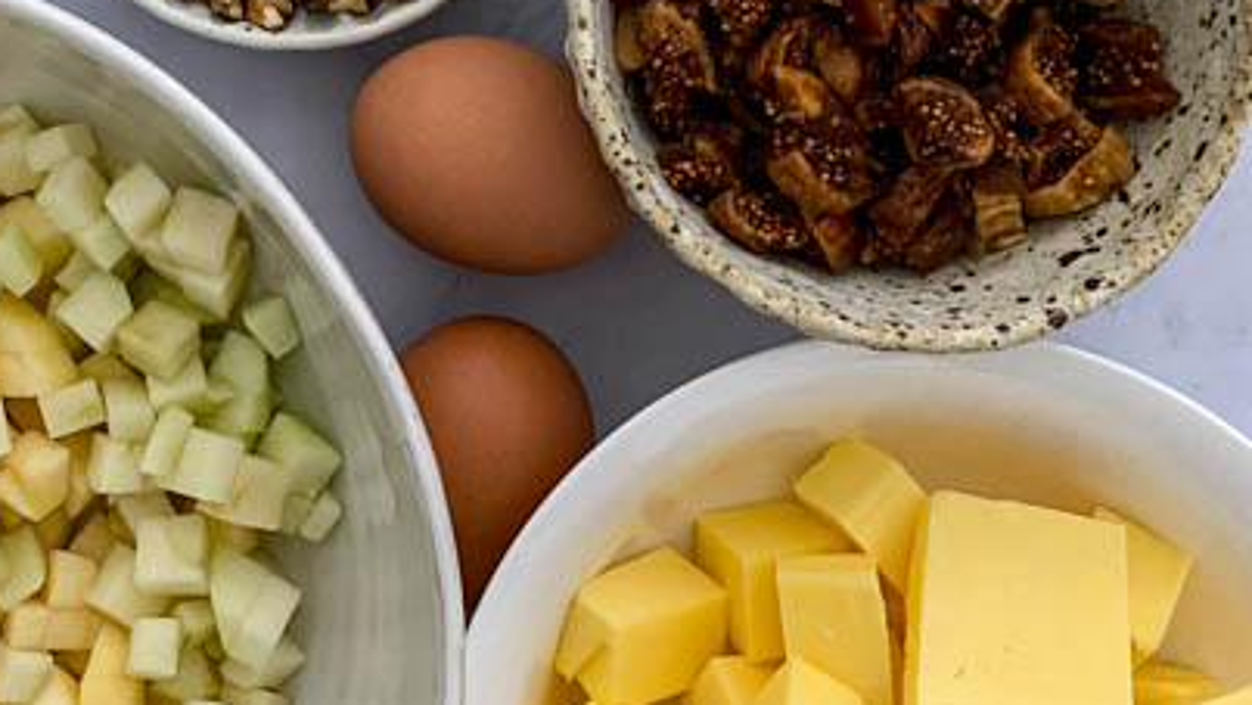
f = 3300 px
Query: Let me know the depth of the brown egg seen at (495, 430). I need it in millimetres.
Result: Approximately 636 millimetres.
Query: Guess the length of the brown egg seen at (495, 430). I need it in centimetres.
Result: About 5.5 centimetres, I think.
